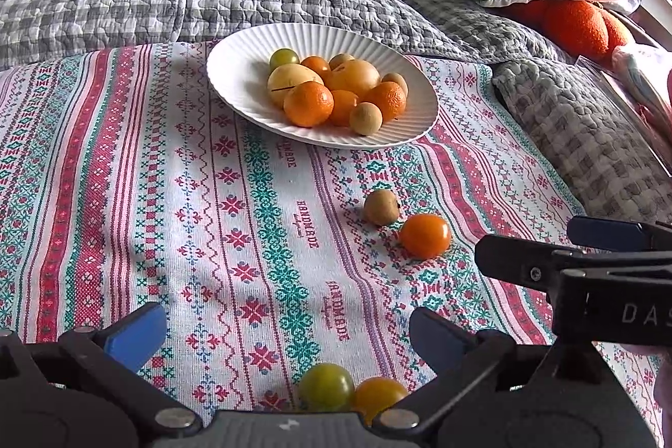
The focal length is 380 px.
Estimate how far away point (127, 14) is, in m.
0.354
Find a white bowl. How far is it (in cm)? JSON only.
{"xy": [238, 60], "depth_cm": 33.3}
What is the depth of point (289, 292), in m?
0.217
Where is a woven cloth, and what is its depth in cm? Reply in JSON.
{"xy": [76, 190], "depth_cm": 24.2}
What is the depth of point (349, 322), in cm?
21.7
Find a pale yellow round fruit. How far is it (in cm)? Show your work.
Location: (365, 118)
Opposite edges: (365, 102), (365, 135)
Span in the image = 135 - 102 = 33 px
True span ~ 2.6 cm
Distance = focal length * true span / span in the image = 380 * 2.6 / 33 = 29.9 cm
